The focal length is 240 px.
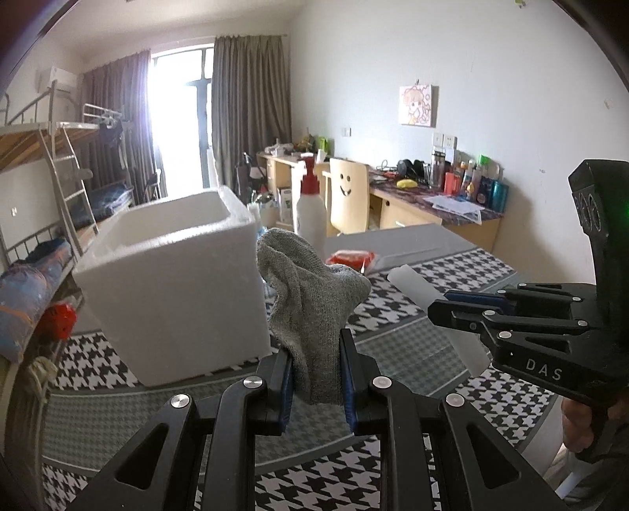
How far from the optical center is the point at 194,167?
3118mm

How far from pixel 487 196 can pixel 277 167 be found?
2.09 m

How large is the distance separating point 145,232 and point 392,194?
924mm

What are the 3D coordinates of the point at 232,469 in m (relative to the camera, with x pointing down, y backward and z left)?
(0.046, -0.040, 0.020)

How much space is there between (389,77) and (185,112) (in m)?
2.96

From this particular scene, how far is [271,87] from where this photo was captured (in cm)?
281.1

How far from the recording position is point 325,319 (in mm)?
110

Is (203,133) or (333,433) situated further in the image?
(203,133)

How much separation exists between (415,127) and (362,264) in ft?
4.73

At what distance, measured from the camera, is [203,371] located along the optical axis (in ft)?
0.77

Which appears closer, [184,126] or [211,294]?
[211,294]

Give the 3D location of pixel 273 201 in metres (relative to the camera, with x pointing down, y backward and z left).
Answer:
(-0.762, -2.470, 0.457)

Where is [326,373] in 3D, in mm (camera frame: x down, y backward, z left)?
(44, -100, -4)

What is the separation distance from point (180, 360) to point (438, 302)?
0.24 m

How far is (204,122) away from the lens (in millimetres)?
2823

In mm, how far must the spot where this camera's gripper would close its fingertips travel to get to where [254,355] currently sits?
161

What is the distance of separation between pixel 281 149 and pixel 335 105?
80.4 cm

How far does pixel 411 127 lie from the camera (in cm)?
133.7

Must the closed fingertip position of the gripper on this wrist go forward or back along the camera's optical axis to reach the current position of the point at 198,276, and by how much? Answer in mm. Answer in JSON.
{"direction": "forward", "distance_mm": 52}

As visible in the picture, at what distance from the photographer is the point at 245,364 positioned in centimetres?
25.7

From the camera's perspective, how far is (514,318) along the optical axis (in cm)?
10.1

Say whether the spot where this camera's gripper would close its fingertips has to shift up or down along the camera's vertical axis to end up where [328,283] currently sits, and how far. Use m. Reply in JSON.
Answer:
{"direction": "up", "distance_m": 0.030}

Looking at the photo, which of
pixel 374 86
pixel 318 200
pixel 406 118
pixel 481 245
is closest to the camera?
pixel 318 200

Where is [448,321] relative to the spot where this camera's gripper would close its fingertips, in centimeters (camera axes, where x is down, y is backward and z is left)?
(-0.2, -1.6, -9.1)

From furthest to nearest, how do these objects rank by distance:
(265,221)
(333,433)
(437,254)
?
(265,221) → (437,254) → (333,433)

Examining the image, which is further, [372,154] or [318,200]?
[372,154]

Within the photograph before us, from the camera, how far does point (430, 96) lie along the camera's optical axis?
3.532 ft
